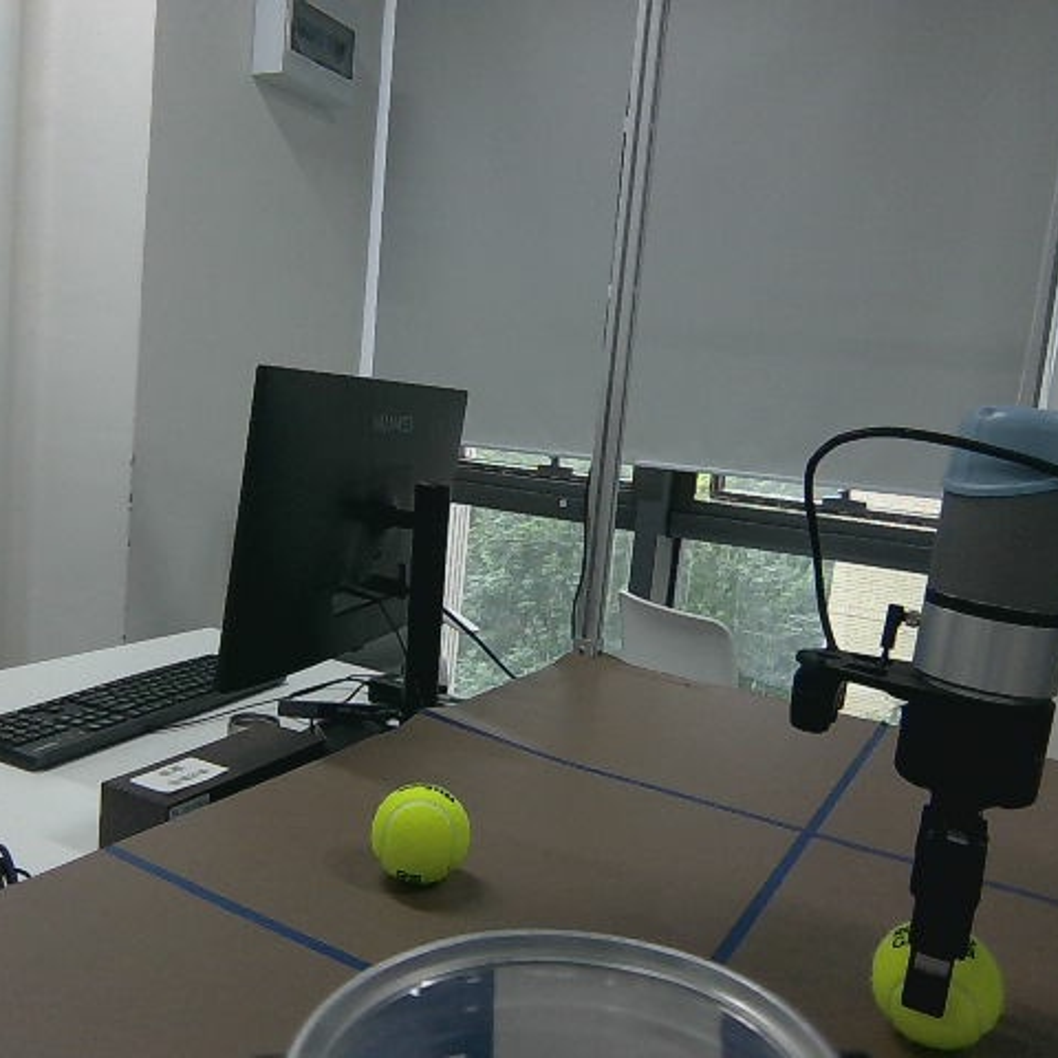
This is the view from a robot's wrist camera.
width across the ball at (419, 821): 6.8 centimetres
